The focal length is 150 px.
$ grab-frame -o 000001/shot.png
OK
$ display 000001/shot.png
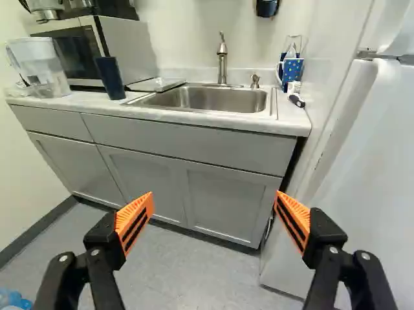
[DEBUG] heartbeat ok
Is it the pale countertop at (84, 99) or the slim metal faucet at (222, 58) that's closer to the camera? The pale countertop sits closer.
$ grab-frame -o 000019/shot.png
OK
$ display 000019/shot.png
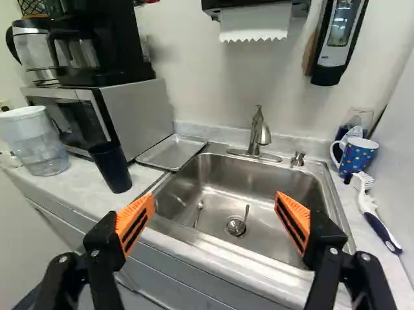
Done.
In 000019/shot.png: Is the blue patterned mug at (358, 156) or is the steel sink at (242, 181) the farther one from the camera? The steel sink is the more distant one.
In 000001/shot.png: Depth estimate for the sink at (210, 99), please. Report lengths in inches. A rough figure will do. Looks like 37 in.
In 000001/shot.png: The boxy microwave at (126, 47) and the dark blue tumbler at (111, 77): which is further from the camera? The boxy microwave, by depth.
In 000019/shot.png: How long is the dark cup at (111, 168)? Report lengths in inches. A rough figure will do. Probably 7 in.
